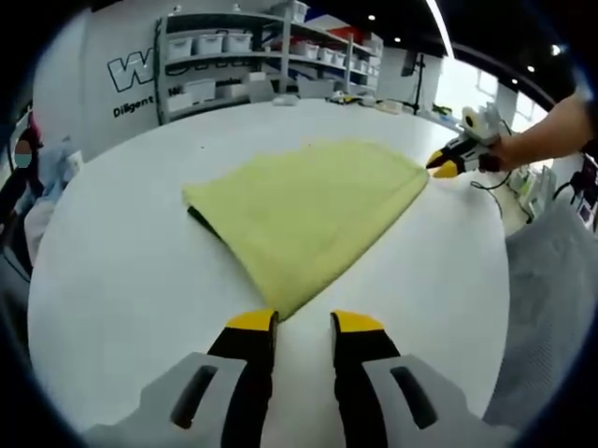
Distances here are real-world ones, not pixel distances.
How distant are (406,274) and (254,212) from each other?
0.539ft

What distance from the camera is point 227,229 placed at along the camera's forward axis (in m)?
0.17

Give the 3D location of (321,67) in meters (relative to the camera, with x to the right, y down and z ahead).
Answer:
(0.372, -3.015, 2.966)

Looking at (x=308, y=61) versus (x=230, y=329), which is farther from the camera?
(x=308, y=61)

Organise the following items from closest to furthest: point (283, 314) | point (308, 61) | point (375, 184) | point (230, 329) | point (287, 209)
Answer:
point (230, 329), point (283, 314), point (287, 209), point (375, 184), point (308, 61)

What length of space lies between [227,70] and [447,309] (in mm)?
3004

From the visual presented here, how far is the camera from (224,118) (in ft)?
2.09

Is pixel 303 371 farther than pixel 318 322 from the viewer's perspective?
No

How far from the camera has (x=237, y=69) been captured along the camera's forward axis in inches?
79.45

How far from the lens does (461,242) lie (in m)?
0.20

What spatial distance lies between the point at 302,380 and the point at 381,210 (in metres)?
0.20

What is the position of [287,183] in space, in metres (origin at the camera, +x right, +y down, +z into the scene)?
(-0.020, -0.052, 0.255)

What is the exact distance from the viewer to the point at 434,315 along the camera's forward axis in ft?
0.42

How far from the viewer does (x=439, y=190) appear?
0.29 metres

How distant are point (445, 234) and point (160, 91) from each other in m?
2.70

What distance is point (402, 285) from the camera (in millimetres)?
153

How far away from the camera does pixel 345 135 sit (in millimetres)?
475

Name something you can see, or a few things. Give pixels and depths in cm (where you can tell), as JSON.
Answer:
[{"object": "folded pale-yellow cloth garment", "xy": [303, 205], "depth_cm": 22.2}, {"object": "white round table", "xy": [121, 271]}]
